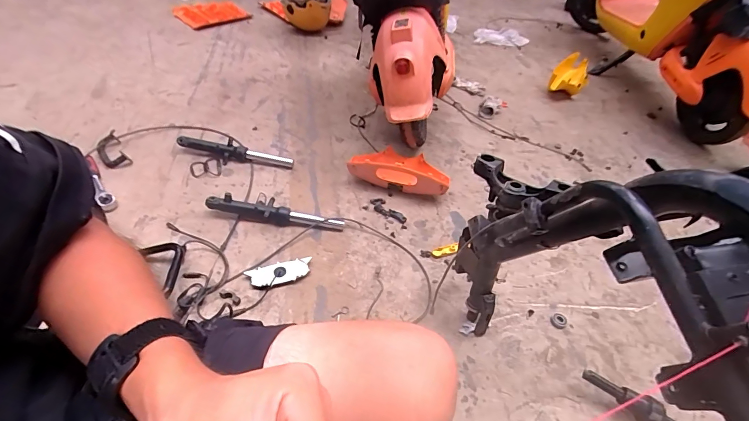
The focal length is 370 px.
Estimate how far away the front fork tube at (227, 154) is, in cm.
115.4
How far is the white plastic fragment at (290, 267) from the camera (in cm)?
86.2
